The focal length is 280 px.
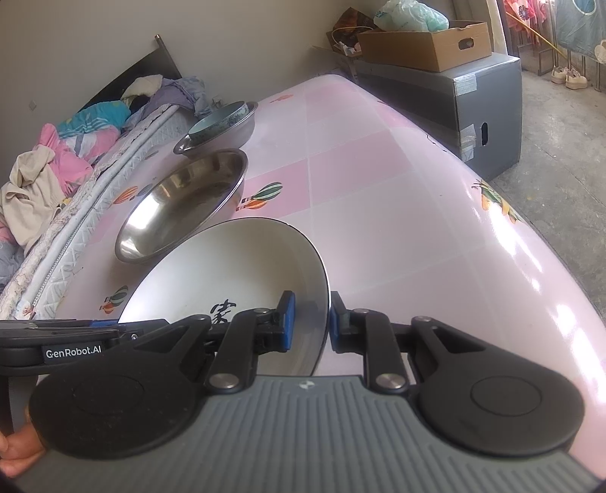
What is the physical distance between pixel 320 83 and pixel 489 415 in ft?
2.152

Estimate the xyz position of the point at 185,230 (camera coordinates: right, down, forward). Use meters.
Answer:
(-0.145, -0.002, 0.316)

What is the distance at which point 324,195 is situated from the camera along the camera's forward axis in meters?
0.265

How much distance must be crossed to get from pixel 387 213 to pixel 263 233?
9.9 centimetres

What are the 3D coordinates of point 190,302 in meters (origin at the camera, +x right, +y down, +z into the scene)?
(-0.088, 0.054, 0.198)

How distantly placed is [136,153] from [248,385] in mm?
1282

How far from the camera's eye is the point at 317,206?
0.258m

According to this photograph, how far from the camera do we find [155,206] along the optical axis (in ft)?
1.189

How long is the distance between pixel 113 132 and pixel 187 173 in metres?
1.368

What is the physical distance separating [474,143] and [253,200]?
726 millimetres

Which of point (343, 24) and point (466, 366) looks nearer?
point (466, 366)

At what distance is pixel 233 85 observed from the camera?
176.8 cm

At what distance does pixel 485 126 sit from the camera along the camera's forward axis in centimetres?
68.7

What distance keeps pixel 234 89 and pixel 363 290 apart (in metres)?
1.997

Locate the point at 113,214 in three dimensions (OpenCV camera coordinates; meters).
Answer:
(-0.401, -0.036, 0.489)

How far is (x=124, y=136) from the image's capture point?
130.3cm

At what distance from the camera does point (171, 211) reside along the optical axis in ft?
1.190

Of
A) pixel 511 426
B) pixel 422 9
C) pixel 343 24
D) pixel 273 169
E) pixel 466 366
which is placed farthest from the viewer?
pixel 343 24

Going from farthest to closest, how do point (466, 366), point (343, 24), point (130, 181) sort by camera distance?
point (343, 24) → point (130, 181) → point (466, 366)

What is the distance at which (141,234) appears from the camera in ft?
1.087

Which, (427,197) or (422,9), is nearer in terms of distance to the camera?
(427,197)

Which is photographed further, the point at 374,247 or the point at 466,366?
the point at 374,247

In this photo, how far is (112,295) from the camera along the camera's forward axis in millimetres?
284
